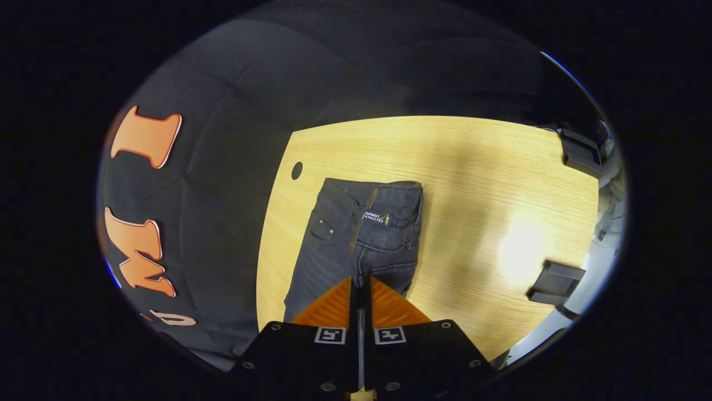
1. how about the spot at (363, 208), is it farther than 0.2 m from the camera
yes
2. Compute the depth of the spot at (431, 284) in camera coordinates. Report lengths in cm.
It's 21.0 cm away.
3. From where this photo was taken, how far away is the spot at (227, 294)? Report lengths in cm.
Approximately 47.8 cm.
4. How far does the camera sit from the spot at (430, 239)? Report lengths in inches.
It's roughly 8.9 in from the lens.
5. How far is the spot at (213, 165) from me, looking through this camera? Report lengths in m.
That's 0.354 m.
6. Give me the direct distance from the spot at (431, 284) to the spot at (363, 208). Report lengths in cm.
roughly 17.0 cm
